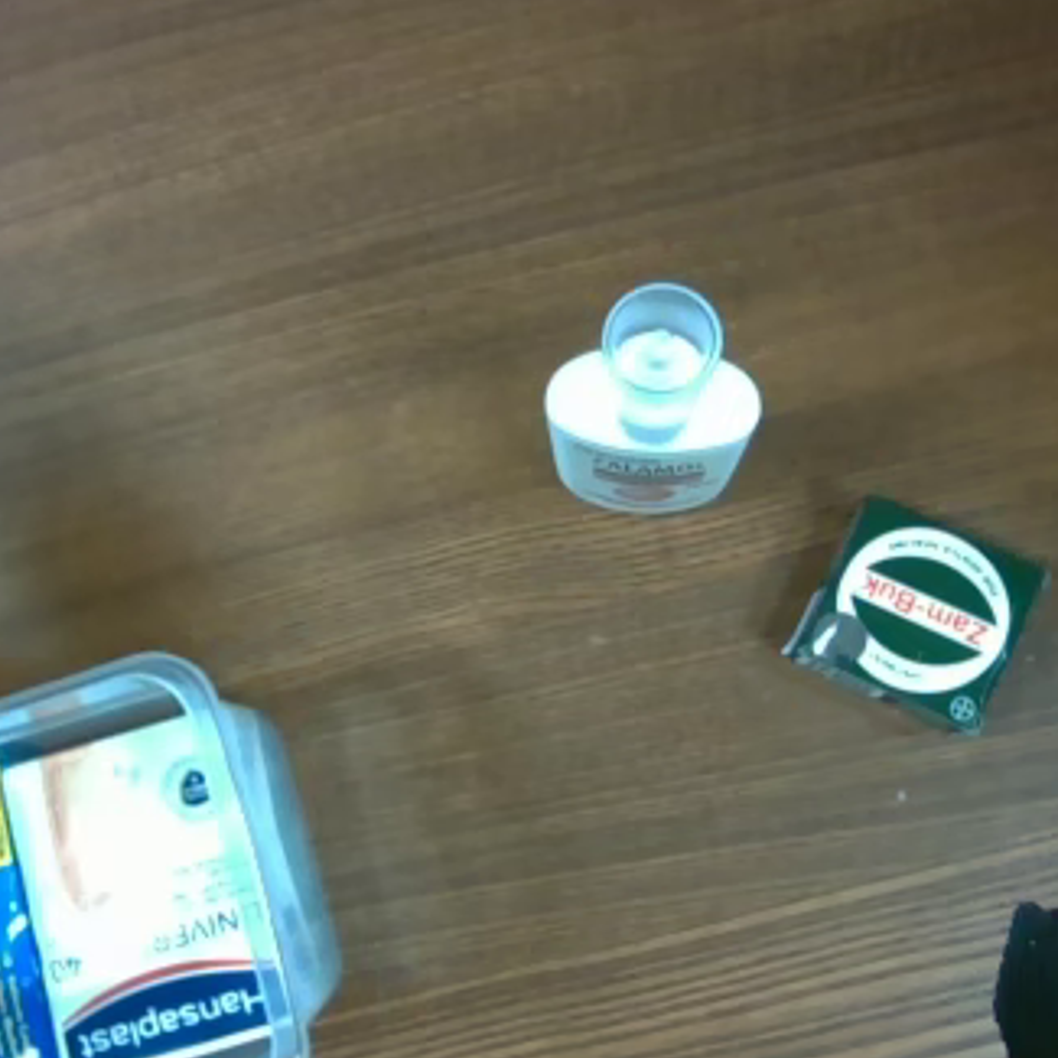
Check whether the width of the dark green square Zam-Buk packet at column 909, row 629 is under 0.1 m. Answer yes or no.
yes

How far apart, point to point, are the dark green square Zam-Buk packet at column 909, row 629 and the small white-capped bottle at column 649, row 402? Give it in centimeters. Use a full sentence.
distance from the dark green square Zam-Buk packet at column 909, row 629 to the small white-capped bottle at column 649, row 402 is roughly 13.7 cm

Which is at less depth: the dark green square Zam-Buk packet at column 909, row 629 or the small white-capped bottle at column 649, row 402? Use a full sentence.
Between the dark green square Zam-Buk packet at column 909, row 629 and the small white-capped bottle at column 649, row 402, the one closer to the camera is the small white-capped bottle.

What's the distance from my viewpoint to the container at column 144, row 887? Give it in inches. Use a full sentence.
The container at column 144, row 887 appears at a camera distance of 13.6 in.

